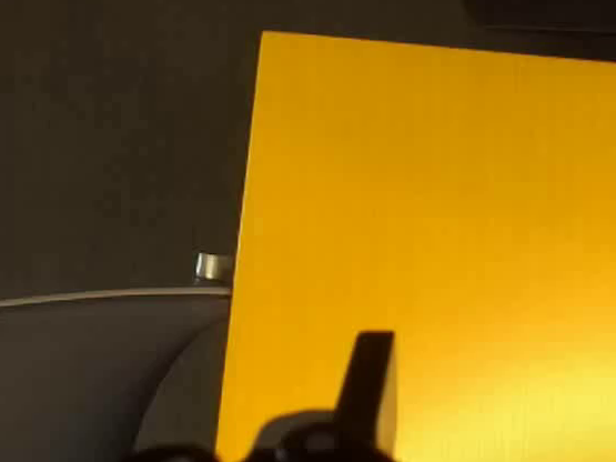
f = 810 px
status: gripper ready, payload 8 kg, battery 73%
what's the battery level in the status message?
the battery is at 73%.

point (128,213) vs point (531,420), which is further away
Farther: point (128,213)

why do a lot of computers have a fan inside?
the fan moves air through to keep the parts from overheating.

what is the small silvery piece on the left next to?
it's next to the left edge of the big yellow panel.

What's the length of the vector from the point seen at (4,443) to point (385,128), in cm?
Close to 35.2 cm.

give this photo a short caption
shiny yellow panel against a dark background

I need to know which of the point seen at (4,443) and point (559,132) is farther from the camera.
The point seen at (4,443) is the farther one.

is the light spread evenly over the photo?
no, there's a bright glare toward the lower right while the background is quite dark.

